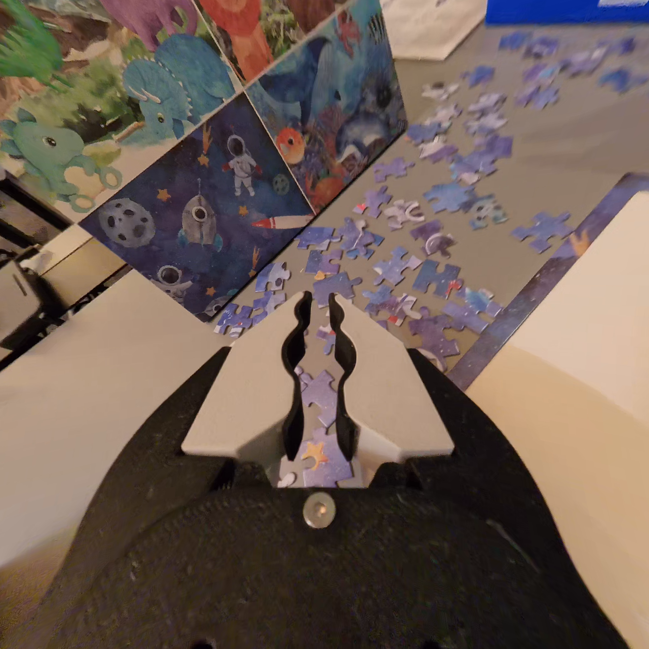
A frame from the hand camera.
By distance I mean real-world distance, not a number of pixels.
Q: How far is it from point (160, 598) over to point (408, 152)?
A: 34.7 cm.
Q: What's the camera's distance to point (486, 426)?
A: 7.0 cm.
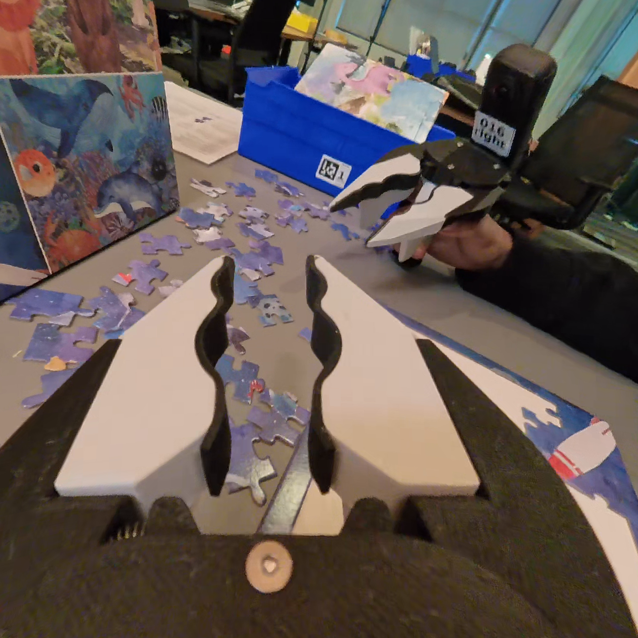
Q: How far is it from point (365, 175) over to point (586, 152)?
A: 227.4 cm.
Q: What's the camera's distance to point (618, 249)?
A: 399.3 cm.
